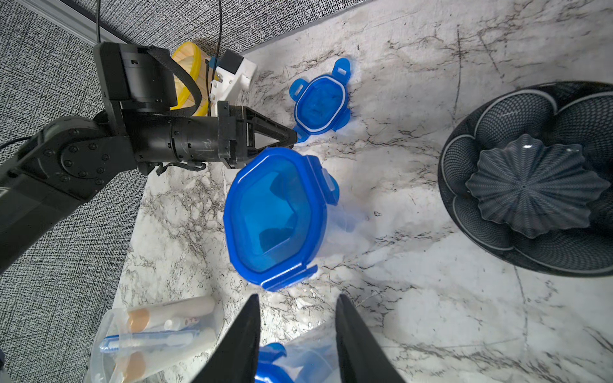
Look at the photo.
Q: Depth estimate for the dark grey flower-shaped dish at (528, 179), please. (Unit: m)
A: 0.179 metres
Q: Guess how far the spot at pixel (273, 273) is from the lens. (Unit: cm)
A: 13.3 centimetres
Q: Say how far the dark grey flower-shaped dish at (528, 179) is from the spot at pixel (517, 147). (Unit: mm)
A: 25 millimetres
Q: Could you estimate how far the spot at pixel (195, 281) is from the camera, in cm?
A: 40.3 centimetres
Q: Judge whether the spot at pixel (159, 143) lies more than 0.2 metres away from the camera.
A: yes
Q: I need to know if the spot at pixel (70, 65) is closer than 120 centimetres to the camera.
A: yes
